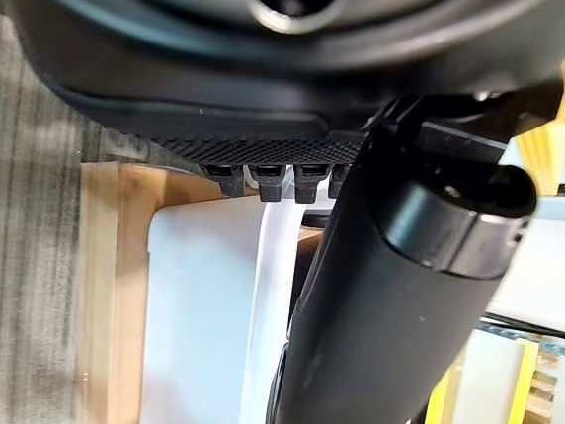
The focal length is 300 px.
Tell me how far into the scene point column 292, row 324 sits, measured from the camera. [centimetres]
Around 9.2 cm.
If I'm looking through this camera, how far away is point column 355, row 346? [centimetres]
Around 7.2 cm.
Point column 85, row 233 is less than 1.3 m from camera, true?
Yes.
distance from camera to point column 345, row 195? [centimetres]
Around 7.2 cm.
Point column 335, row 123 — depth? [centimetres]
Around 6.1 cm.
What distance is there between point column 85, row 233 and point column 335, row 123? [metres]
Around 0.626 m.
